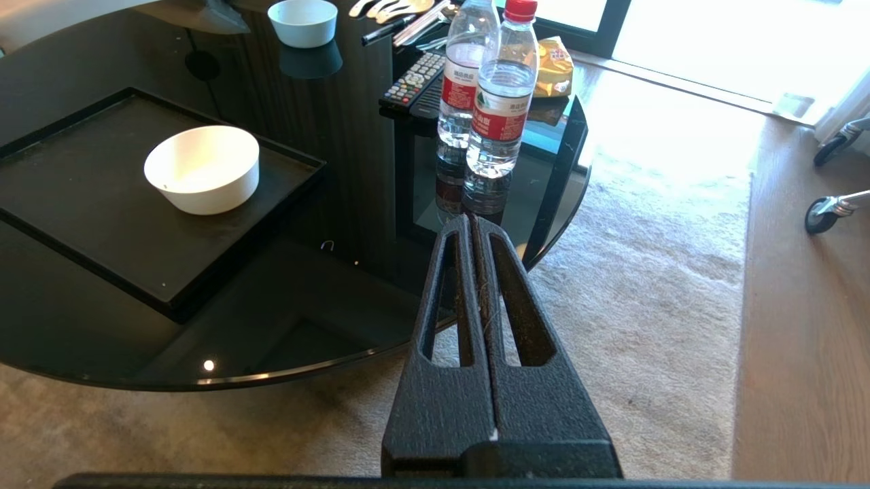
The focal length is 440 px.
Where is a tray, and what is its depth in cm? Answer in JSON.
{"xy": [79, 199], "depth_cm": 49.7}
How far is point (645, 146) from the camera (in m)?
1.372
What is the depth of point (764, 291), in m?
1.038
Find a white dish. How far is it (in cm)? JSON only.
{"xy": [204, 164], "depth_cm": 52.3}
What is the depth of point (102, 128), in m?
0.587
